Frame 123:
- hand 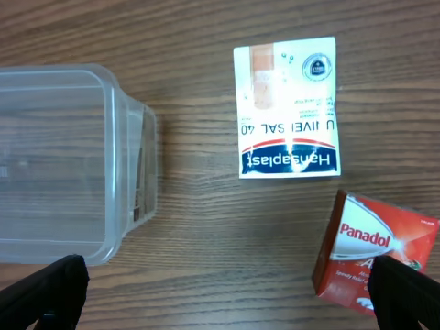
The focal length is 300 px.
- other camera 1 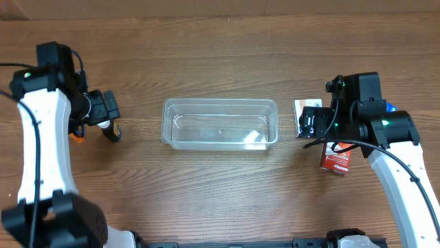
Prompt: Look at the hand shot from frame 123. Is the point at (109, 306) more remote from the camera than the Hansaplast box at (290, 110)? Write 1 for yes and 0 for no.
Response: 1

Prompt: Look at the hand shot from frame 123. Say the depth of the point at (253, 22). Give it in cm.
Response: 27.0 centimetres

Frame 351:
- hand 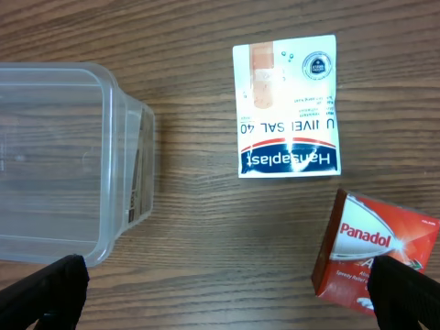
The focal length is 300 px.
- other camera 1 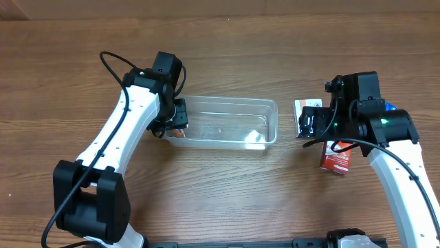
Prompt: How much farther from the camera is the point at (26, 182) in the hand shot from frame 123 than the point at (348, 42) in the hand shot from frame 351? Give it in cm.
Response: 6.5 centimetres

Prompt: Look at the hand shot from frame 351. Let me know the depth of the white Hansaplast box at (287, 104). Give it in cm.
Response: 23.0 centimetres

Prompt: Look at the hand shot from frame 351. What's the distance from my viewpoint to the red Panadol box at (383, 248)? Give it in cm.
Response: 22.5 centimetres

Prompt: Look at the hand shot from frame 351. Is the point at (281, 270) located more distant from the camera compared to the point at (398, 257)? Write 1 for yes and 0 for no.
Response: 1

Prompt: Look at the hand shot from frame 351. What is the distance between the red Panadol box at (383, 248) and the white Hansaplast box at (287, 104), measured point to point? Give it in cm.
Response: 13.2 centimetres

